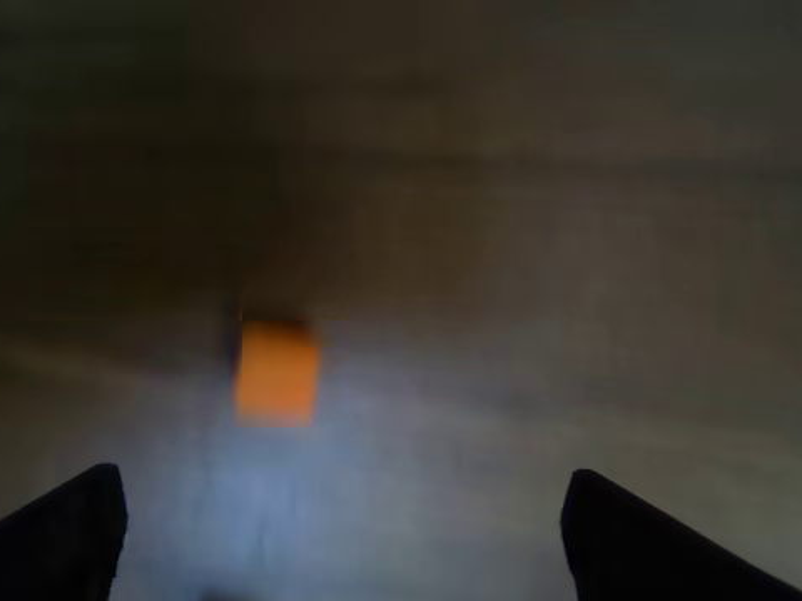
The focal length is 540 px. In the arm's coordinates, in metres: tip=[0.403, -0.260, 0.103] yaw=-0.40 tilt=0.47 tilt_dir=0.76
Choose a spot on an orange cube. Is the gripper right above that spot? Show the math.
Orange cube: at (274, 371)
Where the gripper would land: (303, 400)
Error right in the picture: about -0.009 m
Error up in the picture: about 0.009 m
Picture right, in the arm's axes = (cos(yaw), sin(yaw)) = (cos(-0.40), sin(-0.40)) = (0.921, -0.389)
Picture up, in the arm's axes = (-sin(yaw), cos(yaw)) = (0.389, 0.921)
Move = error right * picture right + error up * picture up = -0.009 * (0.921, -0.389) + 0.009 * (0.389, 0.921) = (-0.005, 0.012) m
New position = tip + move = (0.403, -0.260) + (-0.005, 0.012) = (0.398, -0.248) m
Length of the move = sqrt((-0.005)^2 + 0.012^2) = 0.013 m
Lined up (within 0.02 m)? 0.013 < 0.02, so yes
